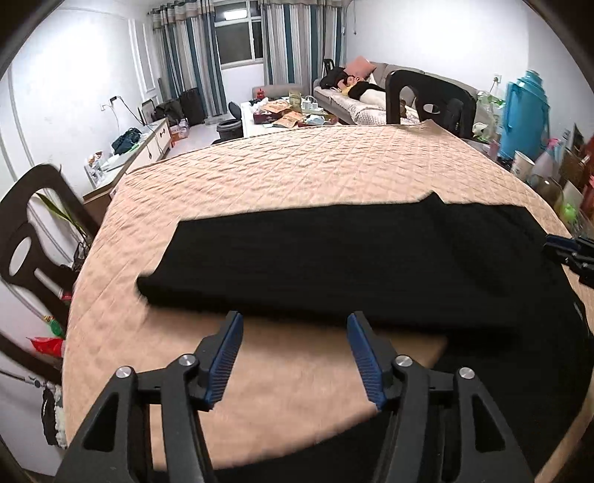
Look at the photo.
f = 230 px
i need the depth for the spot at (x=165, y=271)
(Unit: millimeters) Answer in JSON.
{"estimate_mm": 209}
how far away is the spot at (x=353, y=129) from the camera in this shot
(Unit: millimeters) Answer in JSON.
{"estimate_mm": 470}
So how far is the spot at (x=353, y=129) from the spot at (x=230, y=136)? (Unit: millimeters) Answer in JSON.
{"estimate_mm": 1757}
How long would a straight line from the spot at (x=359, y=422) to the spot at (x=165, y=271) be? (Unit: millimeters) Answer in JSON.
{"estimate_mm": 222}
